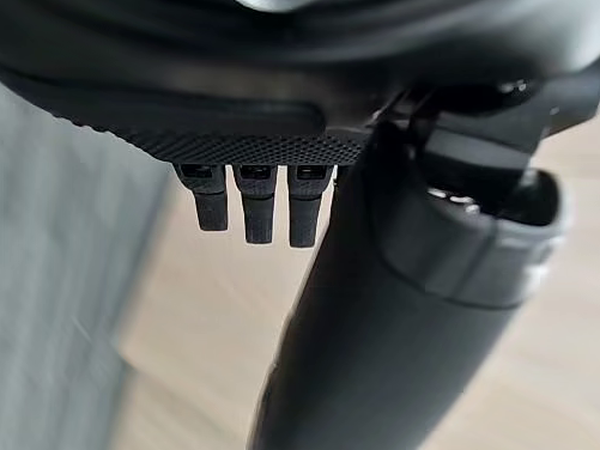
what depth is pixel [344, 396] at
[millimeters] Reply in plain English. Seen from the camera, pixel [344, 396] lies at a depth of 82 mm.
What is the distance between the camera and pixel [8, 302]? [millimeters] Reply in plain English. The camera is separated from pixel [8, 302] by 527 mm.
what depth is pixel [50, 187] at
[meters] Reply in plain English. Measured from the camera, pixel [50, 187] is 0.561 m away.
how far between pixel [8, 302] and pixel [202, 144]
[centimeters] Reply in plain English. The estimated distance from pixel [202, 144] to pixel [8, 302] is 61.5 cm.
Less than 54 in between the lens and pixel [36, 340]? yes
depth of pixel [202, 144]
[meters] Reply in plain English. The camera sees pixel [202, 144] at a depth of 0.089 m.
